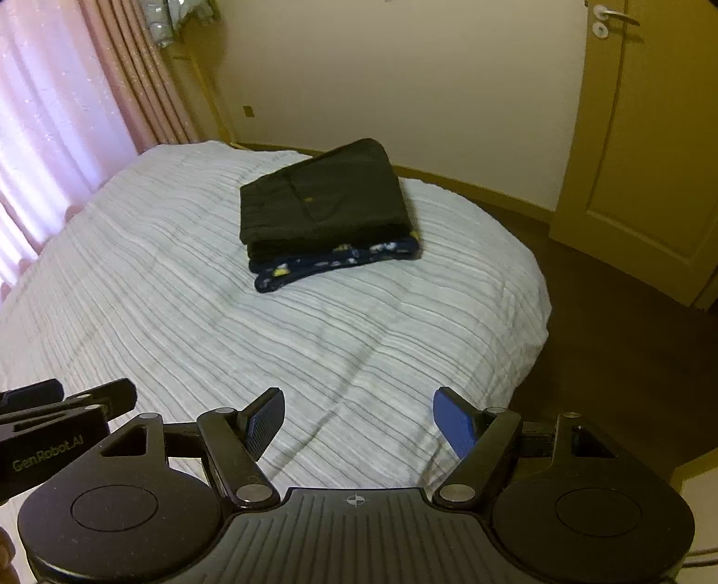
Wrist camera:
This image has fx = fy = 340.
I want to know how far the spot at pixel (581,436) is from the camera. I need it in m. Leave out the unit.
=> 0.072
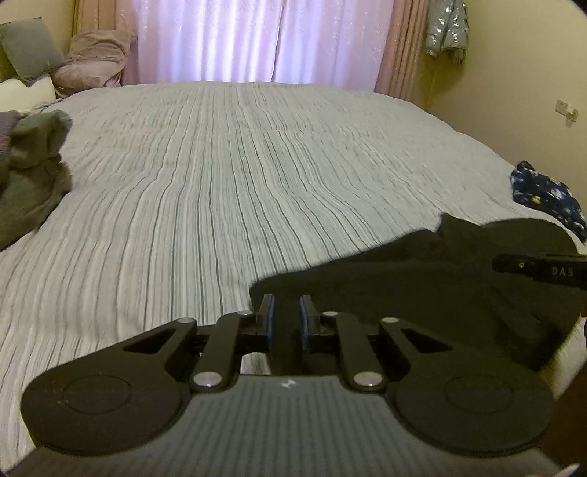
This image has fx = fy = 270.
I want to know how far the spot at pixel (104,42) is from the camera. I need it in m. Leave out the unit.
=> 1.071
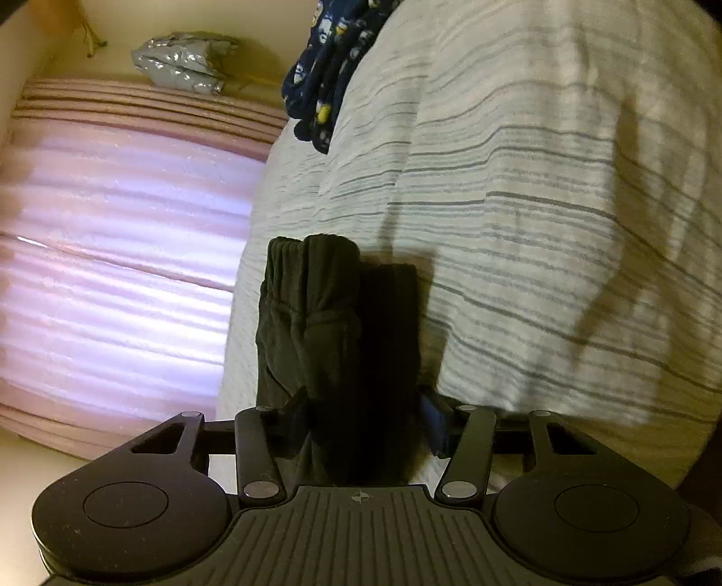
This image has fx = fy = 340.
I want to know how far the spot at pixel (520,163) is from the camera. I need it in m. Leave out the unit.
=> 0.111
